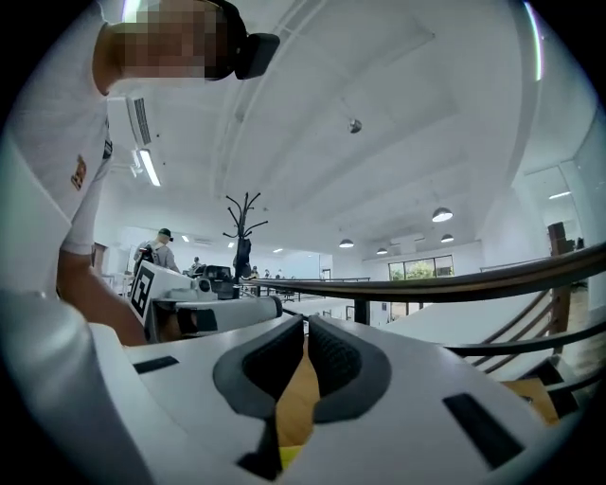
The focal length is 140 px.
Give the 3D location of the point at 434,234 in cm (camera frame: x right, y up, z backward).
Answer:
(676.6, 60.0, -594.1)

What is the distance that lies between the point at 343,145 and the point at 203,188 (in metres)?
4.599

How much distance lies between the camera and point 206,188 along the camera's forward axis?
163.13 inches

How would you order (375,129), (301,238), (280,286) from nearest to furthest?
1. (280,286)
2. (375,129)
3. (301,238)

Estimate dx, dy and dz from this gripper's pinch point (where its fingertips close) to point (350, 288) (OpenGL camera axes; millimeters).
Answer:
(195, -118, -443)

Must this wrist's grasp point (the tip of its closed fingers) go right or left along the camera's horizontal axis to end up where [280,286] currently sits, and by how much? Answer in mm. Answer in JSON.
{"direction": "left", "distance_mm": 165}

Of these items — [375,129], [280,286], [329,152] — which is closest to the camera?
[280,286]

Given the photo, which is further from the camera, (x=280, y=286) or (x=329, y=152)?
(x=329, y=152)

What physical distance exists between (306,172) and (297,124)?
1533 millimetres

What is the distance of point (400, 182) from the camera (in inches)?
151.68

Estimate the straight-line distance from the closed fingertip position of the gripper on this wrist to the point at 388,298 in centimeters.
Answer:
45.2

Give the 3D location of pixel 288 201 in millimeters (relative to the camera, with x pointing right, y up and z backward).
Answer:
(-598, 1709, -5330)

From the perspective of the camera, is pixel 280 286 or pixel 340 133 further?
pixel 340 133

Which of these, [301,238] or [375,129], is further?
[301,238]

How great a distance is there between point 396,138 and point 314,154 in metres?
2.043

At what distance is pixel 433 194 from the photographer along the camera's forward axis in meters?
3.913

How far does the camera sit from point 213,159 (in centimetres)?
291.3

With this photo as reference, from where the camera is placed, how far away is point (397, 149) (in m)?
2.818

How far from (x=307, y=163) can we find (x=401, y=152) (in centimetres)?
250.6

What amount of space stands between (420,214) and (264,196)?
6.568 m

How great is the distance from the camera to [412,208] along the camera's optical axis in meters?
4.953

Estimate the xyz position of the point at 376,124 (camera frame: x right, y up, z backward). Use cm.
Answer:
(155.4, 260.8, -233.9)

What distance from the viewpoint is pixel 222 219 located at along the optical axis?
586.0 cm

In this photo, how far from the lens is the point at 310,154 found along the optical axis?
332.6 centimetres

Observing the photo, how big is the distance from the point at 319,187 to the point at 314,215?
1.857m

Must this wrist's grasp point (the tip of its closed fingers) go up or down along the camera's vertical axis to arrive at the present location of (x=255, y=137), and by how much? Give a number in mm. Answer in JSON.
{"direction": "up", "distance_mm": 2553}

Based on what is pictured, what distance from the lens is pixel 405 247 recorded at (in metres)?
6.585
